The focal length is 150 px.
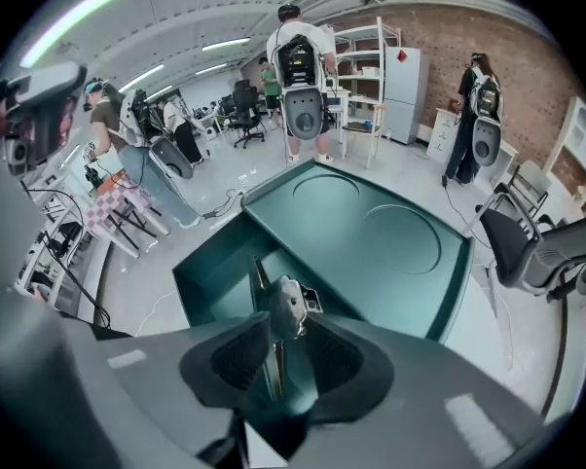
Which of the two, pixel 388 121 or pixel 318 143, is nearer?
pixel 318 143

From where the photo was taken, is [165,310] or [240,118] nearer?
[165,310]

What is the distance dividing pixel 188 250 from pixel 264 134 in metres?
2.93

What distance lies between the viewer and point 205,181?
195.9 cm

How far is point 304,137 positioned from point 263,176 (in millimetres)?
726

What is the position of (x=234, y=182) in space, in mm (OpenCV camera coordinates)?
(-751, -673, 1747)

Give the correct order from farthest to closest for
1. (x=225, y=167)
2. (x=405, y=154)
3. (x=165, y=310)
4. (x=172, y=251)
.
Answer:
(x=225, y=167)
(x=405, y=154)
(x=172, y=251)
(x=165, y=310)

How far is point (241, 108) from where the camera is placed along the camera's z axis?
1981 millimetres

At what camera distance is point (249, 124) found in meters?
2.21

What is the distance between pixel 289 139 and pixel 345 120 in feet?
2.18

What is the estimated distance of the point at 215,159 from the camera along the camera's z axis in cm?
250.0

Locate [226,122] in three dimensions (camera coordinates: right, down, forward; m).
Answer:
(-1.447, -2.498, 2.614)

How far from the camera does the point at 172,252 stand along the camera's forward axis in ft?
3.90

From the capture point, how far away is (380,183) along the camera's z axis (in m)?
1.31

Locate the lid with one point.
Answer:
(375, 234)

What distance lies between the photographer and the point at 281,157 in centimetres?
196.9

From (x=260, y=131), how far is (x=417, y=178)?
327.0 centimetres

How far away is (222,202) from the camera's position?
1.52 m
